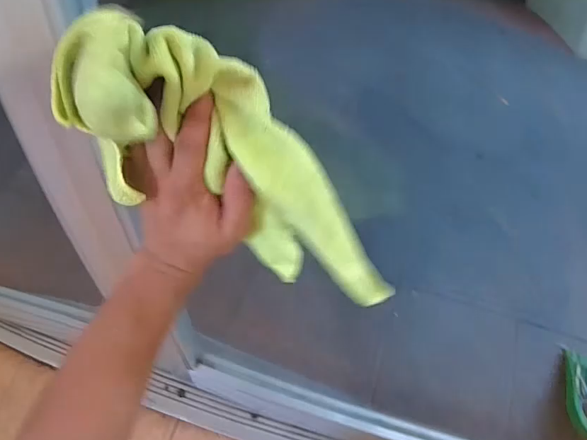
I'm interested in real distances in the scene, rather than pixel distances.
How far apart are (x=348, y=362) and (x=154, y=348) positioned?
22.80 inches

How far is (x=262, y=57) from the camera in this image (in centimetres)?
178.5

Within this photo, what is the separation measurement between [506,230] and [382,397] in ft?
2.118

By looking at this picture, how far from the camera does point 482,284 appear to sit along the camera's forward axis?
0.981 meters

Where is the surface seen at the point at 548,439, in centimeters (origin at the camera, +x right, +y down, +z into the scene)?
(54.6, 43.0, 70.8)

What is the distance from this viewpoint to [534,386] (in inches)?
31.28

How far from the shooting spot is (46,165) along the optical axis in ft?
1.260

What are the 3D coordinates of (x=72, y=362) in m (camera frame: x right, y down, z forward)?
(-0.181, 0.109, 0.307)

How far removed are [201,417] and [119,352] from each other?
1.631 feet

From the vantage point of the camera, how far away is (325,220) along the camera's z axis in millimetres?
270

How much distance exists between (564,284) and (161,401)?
40.98 inches

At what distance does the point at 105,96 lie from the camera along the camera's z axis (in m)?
0.207

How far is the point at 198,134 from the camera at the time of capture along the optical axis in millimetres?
279

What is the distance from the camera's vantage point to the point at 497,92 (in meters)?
1.670

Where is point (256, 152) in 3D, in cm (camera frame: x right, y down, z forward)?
(-2.3, -4.3, 27.1)

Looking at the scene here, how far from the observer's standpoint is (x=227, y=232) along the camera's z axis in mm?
321
